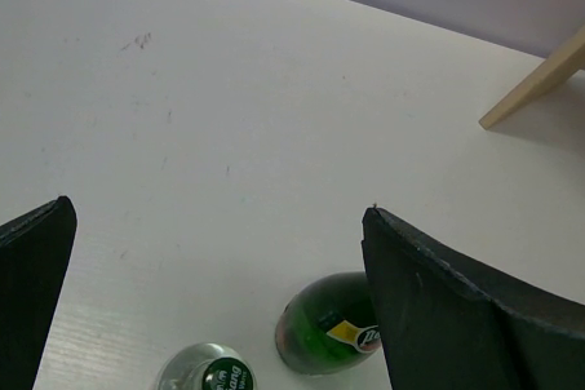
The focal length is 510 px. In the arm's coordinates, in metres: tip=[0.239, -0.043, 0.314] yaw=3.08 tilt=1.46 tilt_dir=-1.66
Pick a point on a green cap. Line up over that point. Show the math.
Green cap: pixel (229, 379)
Spot straight below the gripper: (134, 379)
Error right in the image ≈ 0.036 m
Error up in the image ≈ -0.023 m
Image right, in the arm's axes = (cos(yaw), sin(yaw)) = (cos(3.08), sin(3.08)) = (-0.998, 0.062)
Image up, in the arm's axes = (-sin(yaw), cos(yaw)) = (-0.062, -0.998)
Move = error right × image right + error up × image up = 0.036 × (-0.998, 0.062) + (-0.023) × (-0.062, -0.998) = (-0.035, 0.025) m
New position = tip + move = (0.239, -0.043) + (-0.035, 0.025) = (0.204, -0.018) m
Length of the move = √((-0.035)² + 0.025²) = 0.043 m
Lined up before moving (within 0.02 m)? 0.043 ≥ 0.02, so no
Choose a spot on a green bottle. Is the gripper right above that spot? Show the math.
Green bottle: pixel (326, 329)
Spot straight below the gripper: (134, 379)
Error right in the image ≈ 0.121 m
Error up in the image ≈ 0.022 m
Image right, in the arm's axes = (cos(yaw), sin(yaw)) = (cos(3.08), sin(3.08)) = (-0.998, 0.062)
Image up, in the arm's axes = (-sin(yaw), cos(yaw)) = (-0.062, -0.998)
Move = error right × image right + error up × image up = 0.121 × (-0.998, 0.062) + 0.022 × (-0.062, -0.998) = (-0.122, -0.014) m
New position = tip + move = (0.239, -0.043) + (-0.122, -0.014) = (0.117, -0.057) m
Length of the move = √((-0.122)² + (-0.014)²) = 0.123 m
Lined up (within 0.02 m)? 0.123 ≥ 0.02, so no
